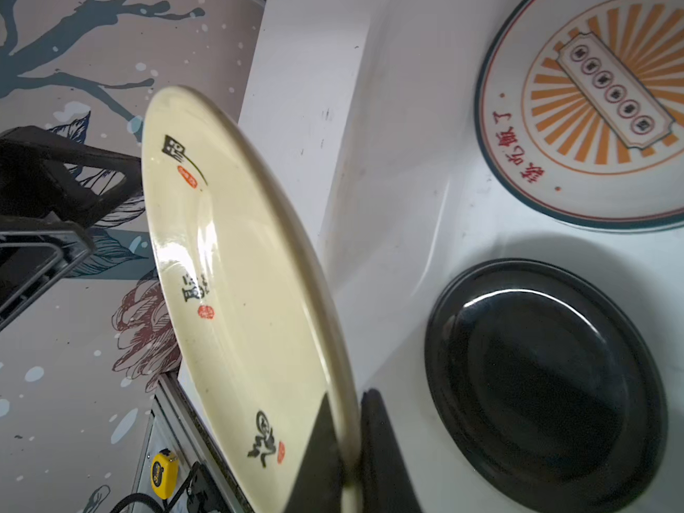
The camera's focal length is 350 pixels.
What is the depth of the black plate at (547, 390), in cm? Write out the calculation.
True size: about 14.8 cm
Edges: (463, 453), (629, 321)
Apparent size = sqrt((629 - 463)^2 + (453 - 321)^2) = 212 px
Depth = focal length * true size / apparent size = 350 * 14.8 / 212 = 24.4 cm
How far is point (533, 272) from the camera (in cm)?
25.0
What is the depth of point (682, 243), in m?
0.216
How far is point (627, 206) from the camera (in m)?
0.215
